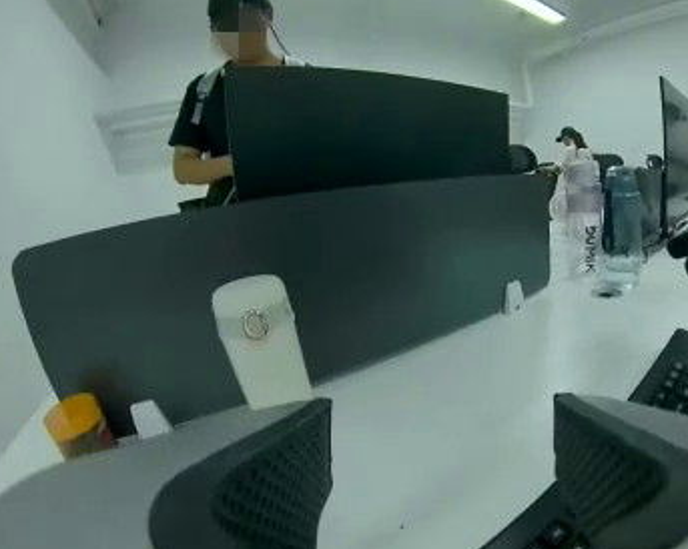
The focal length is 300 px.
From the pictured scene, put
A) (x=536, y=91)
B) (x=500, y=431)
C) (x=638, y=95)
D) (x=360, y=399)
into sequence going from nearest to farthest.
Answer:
(x=500, y=431) < (x=360, y=399) < (x=638, y=95) < (x=536, y=91)

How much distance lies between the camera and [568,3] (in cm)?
222.5

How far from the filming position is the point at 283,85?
0.448 meters

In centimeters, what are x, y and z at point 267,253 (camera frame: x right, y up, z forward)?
(-9.0, 2.4, 36.7)

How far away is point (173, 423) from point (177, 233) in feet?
0.775

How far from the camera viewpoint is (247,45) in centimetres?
81.5

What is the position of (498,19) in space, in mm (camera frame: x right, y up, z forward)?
(1806, 3402, 2806)

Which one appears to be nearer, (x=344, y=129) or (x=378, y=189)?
(x=378, y=189)

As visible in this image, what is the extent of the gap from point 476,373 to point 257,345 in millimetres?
273

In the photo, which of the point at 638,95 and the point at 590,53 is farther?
the point at 590,53

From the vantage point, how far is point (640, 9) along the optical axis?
60.60 inches

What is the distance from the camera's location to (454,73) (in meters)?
3.246

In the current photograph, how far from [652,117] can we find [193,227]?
4.204m

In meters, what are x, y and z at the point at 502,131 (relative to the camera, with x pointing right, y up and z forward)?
(0.371, 0.355, 0.615)

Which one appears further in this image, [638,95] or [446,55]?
[446,55]

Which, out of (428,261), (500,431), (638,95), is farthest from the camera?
(638,95)

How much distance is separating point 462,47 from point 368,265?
434.9 cm

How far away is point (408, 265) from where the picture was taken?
0.426 metres

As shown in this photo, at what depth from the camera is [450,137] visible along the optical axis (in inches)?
22.48

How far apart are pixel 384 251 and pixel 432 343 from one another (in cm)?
18.2

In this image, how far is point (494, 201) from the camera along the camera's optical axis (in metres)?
0.455

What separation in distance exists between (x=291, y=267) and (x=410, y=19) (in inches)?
161.66

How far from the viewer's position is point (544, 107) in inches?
128.55
